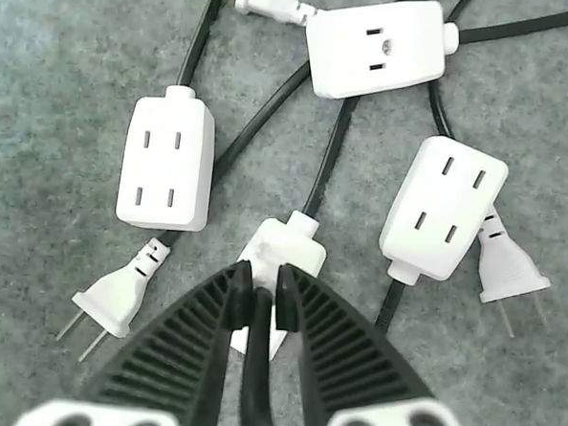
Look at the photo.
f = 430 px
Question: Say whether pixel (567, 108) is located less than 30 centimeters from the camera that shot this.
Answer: yes

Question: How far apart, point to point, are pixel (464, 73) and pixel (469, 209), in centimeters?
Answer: Around 6.2 centimeters, point to point.

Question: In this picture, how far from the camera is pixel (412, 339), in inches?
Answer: It's roughly 6.9 inches from the lens.

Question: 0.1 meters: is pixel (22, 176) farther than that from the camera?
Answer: yes

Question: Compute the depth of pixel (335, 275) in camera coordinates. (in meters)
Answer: Around 0.176 meters.

